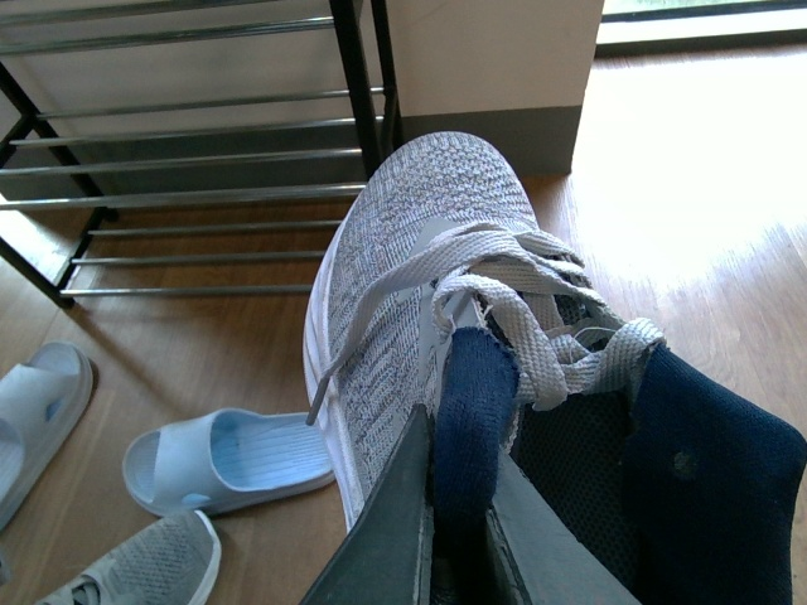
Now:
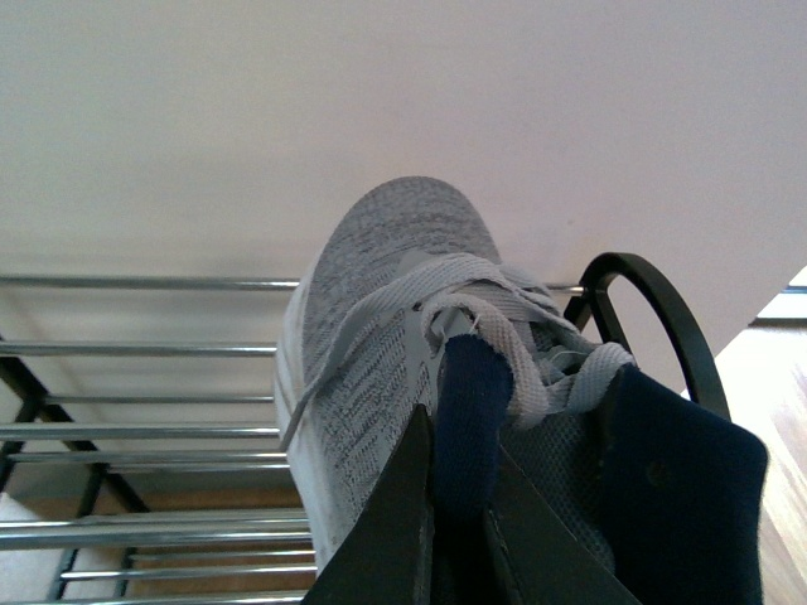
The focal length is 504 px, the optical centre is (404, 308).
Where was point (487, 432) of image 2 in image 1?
on the gripper
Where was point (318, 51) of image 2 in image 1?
out of view
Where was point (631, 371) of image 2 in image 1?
on the gripper
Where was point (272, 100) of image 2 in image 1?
out of view
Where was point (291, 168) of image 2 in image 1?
out of view
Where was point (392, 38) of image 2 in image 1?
out of view
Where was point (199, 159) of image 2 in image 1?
out of view
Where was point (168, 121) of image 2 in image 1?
out of view
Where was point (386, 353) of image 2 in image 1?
moved
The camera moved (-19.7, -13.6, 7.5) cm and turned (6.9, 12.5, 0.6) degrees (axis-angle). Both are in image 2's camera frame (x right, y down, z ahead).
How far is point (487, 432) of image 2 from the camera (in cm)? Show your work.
In image 1: it moves with the camera, so can't triangulate
Estimated depth ≈ 7.4 cm
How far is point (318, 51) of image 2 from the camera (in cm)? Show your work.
In image 1: out of view, so can't triangulate
Estimated depth ≈ 27.6 cm
